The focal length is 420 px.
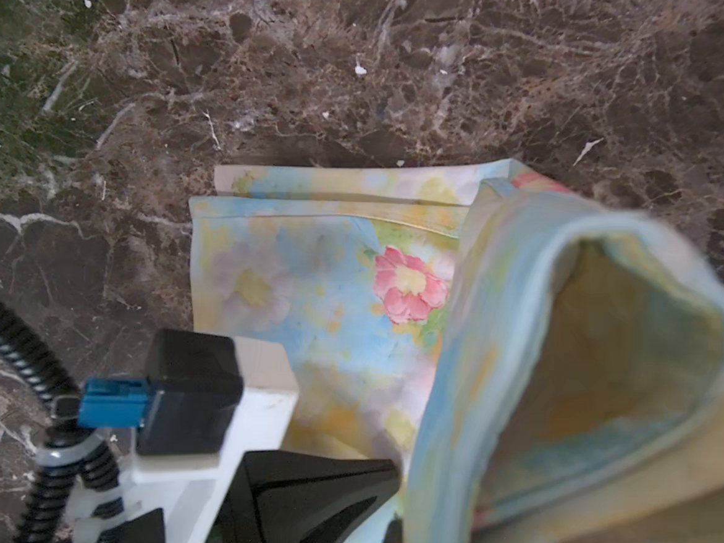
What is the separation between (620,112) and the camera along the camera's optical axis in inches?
7.89

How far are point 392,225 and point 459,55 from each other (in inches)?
3.74

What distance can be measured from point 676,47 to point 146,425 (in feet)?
0.897

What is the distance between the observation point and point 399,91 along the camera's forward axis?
24.6 cm

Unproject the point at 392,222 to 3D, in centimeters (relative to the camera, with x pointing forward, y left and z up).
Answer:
(24.5, -2.0, 2.6)

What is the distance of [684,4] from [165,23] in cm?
30.7

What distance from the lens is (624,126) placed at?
199 mm

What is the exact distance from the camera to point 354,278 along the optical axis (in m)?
0.254

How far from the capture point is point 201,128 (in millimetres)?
296

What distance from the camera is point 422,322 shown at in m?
0.236

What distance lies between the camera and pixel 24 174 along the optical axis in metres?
0.353

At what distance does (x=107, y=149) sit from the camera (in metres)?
0.325

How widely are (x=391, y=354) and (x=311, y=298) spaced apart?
61 millimetres

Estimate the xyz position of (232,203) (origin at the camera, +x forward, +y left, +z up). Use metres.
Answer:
(0.287, 0.079, 0.039)

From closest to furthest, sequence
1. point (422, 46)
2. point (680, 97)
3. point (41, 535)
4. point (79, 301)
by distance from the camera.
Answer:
point (41, 535)
point (680, 97)
point (422, 46)
point (79, 301)

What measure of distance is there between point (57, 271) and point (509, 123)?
1.078 ft

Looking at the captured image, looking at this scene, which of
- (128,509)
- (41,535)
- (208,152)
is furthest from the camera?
(208,152)

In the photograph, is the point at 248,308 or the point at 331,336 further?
the point at 248,308

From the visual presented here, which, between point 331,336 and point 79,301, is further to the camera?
point 79,301

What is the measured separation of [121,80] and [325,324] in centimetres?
21.2

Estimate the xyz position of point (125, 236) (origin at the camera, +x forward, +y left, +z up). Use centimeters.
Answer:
(31.9, 15.8, 2.0)

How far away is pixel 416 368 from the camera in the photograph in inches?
9.31

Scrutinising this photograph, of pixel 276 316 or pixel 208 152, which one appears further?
pixel 208 152
